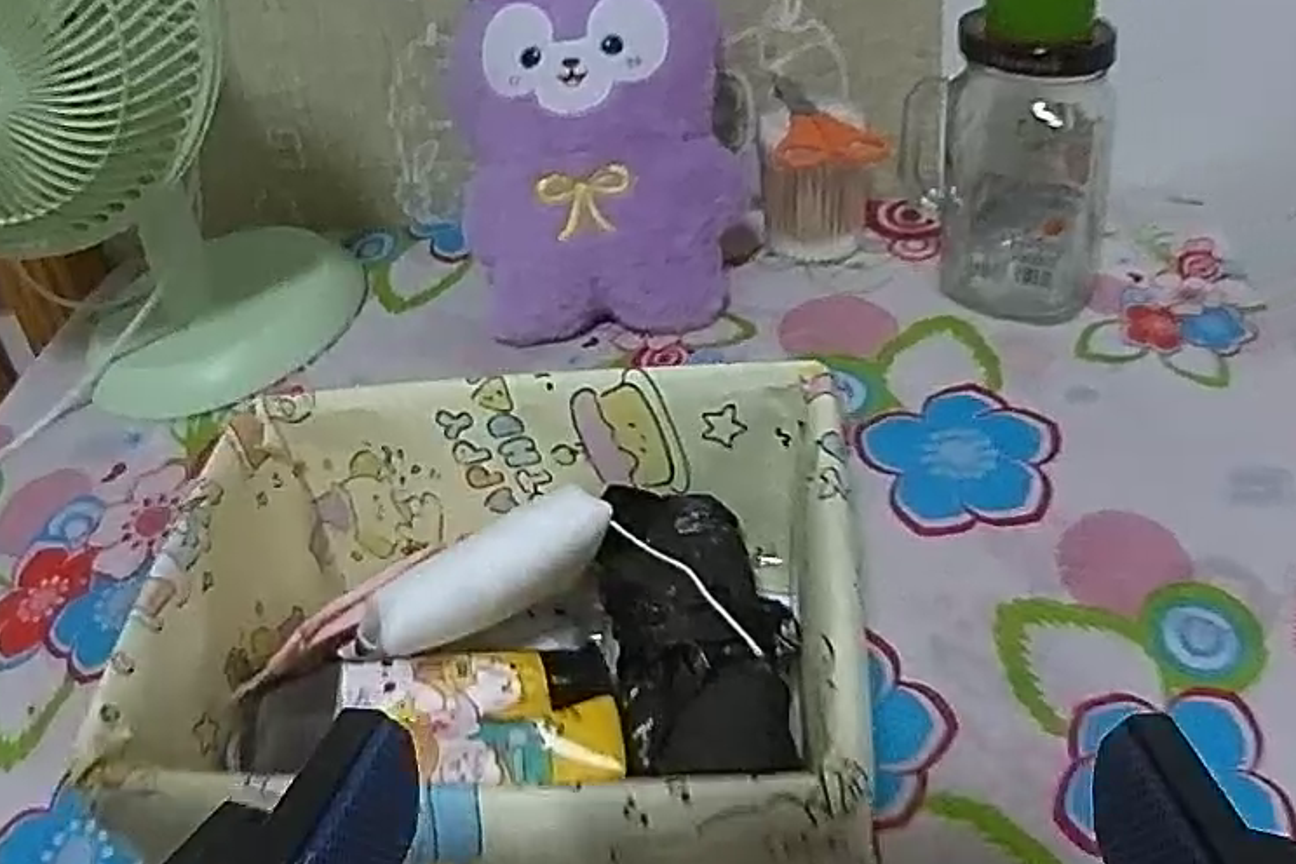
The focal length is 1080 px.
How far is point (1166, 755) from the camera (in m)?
0.103
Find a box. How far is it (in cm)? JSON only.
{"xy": [310, 490], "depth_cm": 35.3}
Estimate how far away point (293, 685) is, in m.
0.290
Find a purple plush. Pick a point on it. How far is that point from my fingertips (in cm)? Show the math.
Where the fingertips would meet: pixel (762, 742), depth ≈ 12.9 cm
Purple plush: pixel (582, 82), depth ≈ 48.0 cm
Ahead = object depth - fingertip depth = 48.0 - 12.9 = 35.1 cm
Right of the fingertips ≈ -8.1 cm
Down from the fingertips ≈ -20.7 cm
Distance = √(ahead² + right² + down²) = √(35.1² + (-8.1)² + (-20.7)²) = 41.5 cm
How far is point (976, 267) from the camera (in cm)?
50.1
